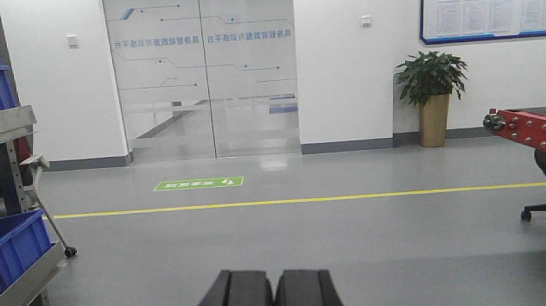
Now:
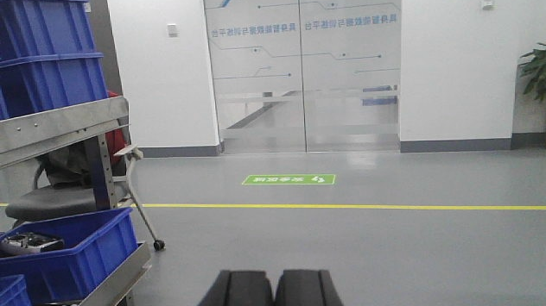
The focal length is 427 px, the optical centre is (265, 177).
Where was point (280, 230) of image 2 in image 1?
[195, 229]
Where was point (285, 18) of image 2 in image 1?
[188, 31]
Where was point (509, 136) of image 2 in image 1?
[391, 136]
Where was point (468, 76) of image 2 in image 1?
[354, 84]
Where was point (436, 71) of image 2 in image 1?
[328, 80]
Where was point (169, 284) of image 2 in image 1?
[87, 286]
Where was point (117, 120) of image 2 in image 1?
[26, 127]
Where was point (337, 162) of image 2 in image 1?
[245, 166]
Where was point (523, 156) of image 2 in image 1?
[403, 152]
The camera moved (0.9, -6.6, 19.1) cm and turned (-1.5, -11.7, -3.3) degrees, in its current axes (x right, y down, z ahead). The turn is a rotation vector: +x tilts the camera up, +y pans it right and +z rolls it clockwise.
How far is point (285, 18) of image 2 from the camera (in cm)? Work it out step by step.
Match in image 1: (188, 31)
Lens distortion: small
Corrected for the turn = (188, 31) rotated by (1.5, 11.7, 3.3) degrees = (284, 19)
Shift in x = 284 - 285 = -1 px, too small to triangulate
Depth by eye ≈ 389.1 cm
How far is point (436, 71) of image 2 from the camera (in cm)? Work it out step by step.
Match in image 1: (328, 80)
Lens distortion: small
Corrected for the turn = (328, 80) rotated by (1.5, 11.7, 3.3) degrees = (428, 69)
Shift in x = 428 - 436 = -8 px, too small to triangulate
Depth by eye ≈ 376.4 cm
